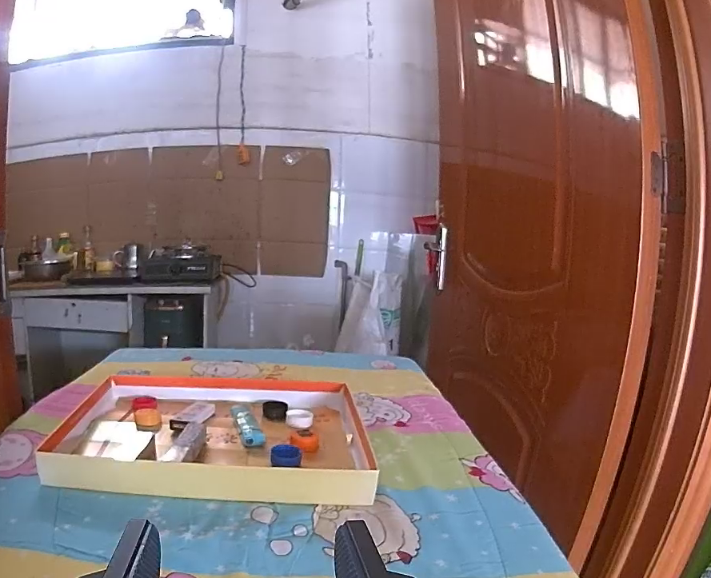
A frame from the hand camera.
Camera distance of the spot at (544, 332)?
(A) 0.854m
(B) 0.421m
(A) 0.854m
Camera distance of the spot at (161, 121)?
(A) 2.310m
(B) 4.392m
(A) 2.310m
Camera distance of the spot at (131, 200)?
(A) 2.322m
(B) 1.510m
(A) 2.322m
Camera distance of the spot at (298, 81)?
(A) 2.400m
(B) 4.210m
(A) 2.400m
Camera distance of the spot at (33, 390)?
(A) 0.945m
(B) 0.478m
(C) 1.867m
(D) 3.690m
(C) 1.867m
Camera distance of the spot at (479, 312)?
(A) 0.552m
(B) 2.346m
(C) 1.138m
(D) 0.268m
(C) 1.138m
